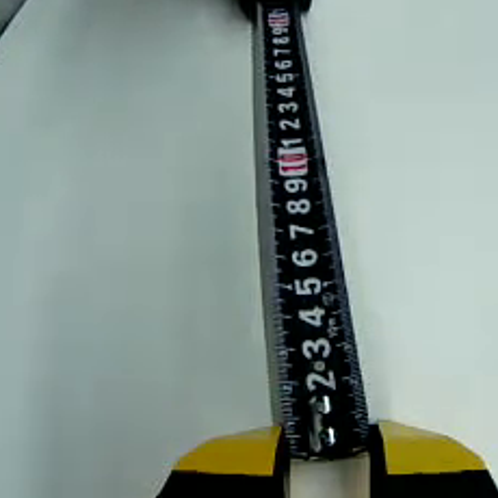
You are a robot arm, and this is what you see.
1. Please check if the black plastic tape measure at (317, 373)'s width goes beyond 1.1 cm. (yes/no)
Yes
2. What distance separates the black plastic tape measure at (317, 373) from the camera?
11.6 cm
